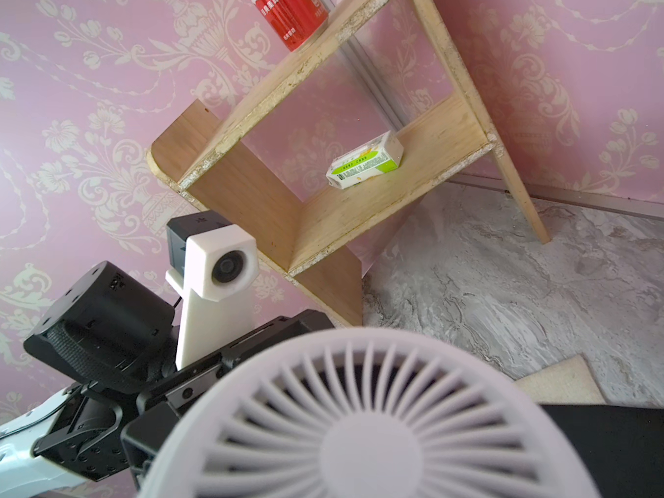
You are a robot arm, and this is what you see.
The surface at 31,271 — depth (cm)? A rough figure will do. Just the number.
61
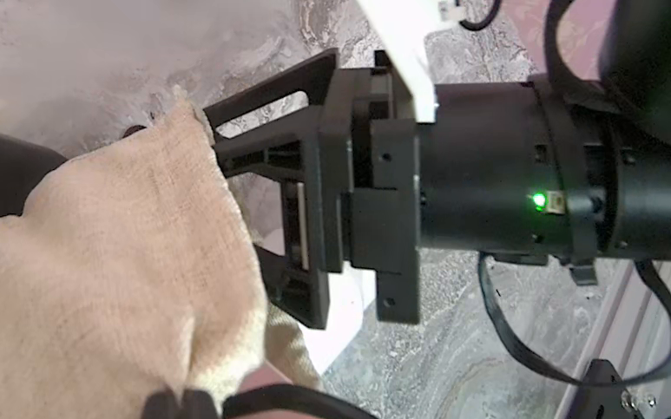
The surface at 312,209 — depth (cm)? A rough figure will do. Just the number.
20
